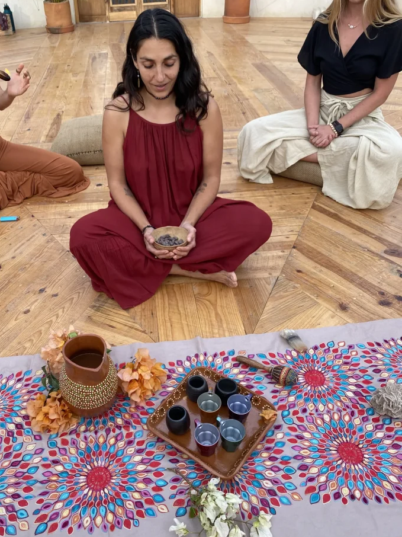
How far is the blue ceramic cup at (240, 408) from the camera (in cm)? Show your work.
Endpoints: (241, 394), (241, 422)
Physical size ≈ 8.8 cm
Size in the image = 422 − 394 = 28 px
Focal length ≈ 500 px
Depth = focal length × physical size ÷ size in the image = 500 × 8.8 ÷ 28 = 157.1 cm
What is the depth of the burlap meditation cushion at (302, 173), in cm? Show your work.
Endpoints: (277, 174), (322, 186)
Physical size ≈ 27.8 cm
Size in the image = √((322 − 277)² + (186 − 174)²) = 47 px
Depth = focal length × physical size ÷ size in the image = 500 × 27.8 ÷ 47 = 295.7 cm
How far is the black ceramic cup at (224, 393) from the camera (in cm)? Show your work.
Endpoints: (225, 377), (225, 405)
Physical size ≈ 9.1 cm
Size in the image = 405 − 377 = 28 px
Depth = focal length × physical size ÷ size in the image = 500 × 9.1 ÷ 28 = 162.5 cm
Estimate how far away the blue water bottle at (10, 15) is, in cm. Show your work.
Endpoints: (3, 4), (15, 30)
Physical size ≈ 36.6 cm
Size in the image = √((15 − 3)² + (30 − 4)²) = 29 px
Depth = focal length × physical size ÷ size in the image = 500 × 36.6 ÷ 29 = 631.0 cm
